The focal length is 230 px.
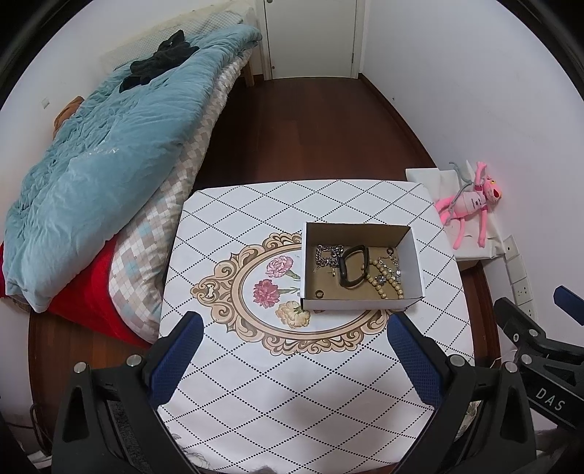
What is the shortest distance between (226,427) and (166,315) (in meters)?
0.22

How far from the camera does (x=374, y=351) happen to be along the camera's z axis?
30.5 centimetres

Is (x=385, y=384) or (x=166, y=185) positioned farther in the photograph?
(x=166, y=185)

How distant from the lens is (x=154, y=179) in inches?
16.37

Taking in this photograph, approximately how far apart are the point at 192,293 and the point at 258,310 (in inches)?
4.81

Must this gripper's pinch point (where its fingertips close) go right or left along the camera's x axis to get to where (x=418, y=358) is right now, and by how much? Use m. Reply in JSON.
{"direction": "right", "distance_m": 0.052}

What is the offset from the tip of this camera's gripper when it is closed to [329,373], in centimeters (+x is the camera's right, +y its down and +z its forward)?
(5.4, 15.3, 16.4)

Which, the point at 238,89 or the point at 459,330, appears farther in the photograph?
the point at 238,89

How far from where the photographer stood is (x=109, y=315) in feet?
1.09

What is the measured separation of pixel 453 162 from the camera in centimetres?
77.4

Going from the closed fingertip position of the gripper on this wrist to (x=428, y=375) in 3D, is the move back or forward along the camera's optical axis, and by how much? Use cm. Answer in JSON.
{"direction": "back", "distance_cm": 6.6}

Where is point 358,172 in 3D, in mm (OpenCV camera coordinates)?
(338, -390, 1080)

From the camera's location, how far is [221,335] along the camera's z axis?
325 mm

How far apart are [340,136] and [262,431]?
1.40 metres

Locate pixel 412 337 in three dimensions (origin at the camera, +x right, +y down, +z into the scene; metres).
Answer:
(0.052, 0.039, 0.082)

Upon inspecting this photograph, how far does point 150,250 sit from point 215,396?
1.023 ft

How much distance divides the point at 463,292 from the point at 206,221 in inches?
20.75

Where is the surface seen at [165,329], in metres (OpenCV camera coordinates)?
(-0.224, 0.142, 0.328)

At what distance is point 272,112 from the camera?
1.38 meters

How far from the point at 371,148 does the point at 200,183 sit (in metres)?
0.98

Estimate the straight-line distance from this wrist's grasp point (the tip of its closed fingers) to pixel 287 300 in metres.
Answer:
0.22

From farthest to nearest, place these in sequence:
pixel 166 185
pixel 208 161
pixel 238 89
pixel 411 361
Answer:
pixel 238 89 → pixel 208 161 → pixel 166 185 → pixel 411 361

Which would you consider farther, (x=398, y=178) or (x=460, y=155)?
(x=398, y=178)

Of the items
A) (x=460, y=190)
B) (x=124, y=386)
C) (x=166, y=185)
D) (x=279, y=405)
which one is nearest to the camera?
(x=124, y=386)

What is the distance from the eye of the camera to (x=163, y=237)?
0.43 metres

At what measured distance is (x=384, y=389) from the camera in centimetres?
27.5

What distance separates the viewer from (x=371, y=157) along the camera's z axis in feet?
3.72
